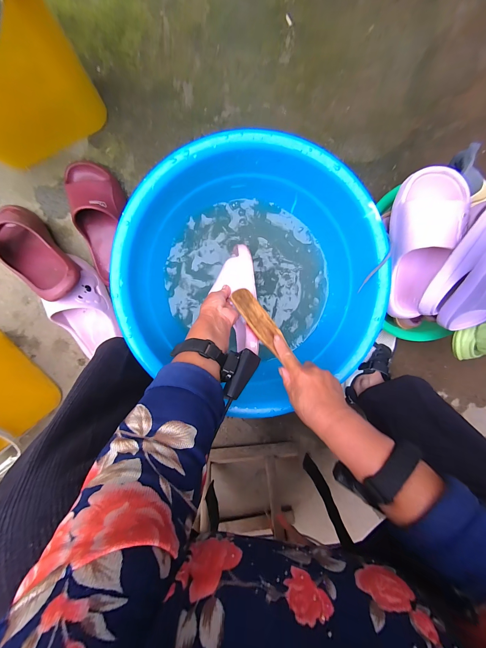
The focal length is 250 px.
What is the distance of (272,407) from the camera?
440 mm

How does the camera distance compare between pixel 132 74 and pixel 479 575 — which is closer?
pixel 479 575

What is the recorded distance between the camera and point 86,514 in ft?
0.562

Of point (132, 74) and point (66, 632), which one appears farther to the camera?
point (132, 74)

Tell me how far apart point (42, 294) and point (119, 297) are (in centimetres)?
17.4

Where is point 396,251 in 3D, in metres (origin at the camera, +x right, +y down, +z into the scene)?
(0.270, -0.128, 0.433)

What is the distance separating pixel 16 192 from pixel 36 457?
0.572 metres

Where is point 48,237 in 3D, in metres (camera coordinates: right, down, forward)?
(-0.382, -0.169, 0.481)

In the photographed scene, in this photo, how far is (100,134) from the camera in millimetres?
506

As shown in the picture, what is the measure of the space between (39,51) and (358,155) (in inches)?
23.36

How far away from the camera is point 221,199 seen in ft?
1.646

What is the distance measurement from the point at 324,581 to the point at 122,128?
0.757 m

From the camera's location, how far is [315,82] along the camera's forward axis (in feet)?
1.748

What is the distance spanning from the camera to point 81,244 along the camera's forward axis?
1.729 ft

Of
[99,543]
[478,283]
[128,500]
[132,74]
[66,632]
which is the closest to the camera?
[66,632]

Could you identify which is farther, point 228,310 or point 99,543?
point 228,310

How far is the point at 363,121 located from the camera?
557 mm

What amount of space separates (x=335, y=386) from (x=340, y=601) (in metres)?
0.196

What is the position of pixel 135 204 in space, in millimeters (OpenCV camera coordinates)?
(-164, -182, 374)

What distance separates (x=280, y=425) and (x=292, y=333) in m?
0.253

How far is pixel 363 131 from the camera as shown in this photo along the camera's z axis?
0.561 metres

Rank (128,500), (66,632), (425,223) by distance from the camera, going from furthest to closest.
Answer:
(425,223), (128,500), (66,632)

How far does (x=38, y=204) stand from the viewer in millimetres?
518
